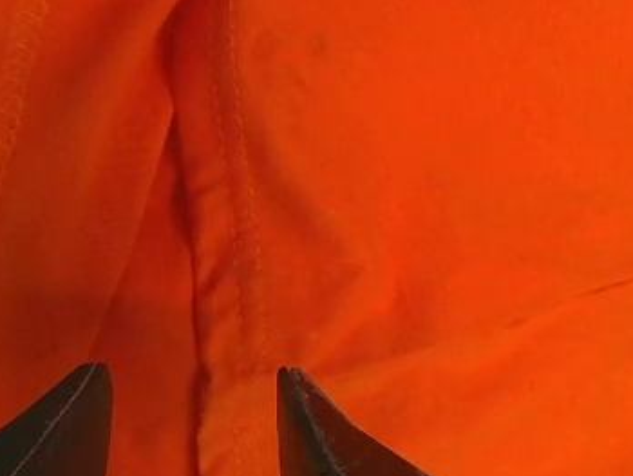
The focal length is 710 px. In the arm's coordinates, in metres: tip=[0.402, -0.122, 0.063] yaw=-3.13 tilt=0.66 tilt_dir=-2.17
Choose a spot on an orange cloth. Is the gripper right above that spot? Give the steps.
Orange cloth: at (324, 98)
Where the gripper would land: (130, 307)
Offset right in the image ~ 0.053 m
Offset up in the image ~ 0.053 m
Image right, in the arm's axes = (cos(yaw), sin(yaw)) = (cos(-3.13), sin(-3.13)) = (-1.000, -0.012)
Image up, in the arm's axes = (-sin(yaw), cos(yaw)) = (0.012, -1.000)
Move = offset right * image right + offset up * image up = 0.053 * (-1.000, -0.012) + 0.053 * (0.012, -1.000) = (-0.052, -0.054) m
Target = tip + move = (0.402, -0.122) + (-0.052, -0.054) = (0.350, -0.176) m
Distance to move = sqrt((-0.052)**2 + (-0.054)**2) = 0.075 m
Lined up (within 0.02 m)? 0.075 >= 0.02, so no
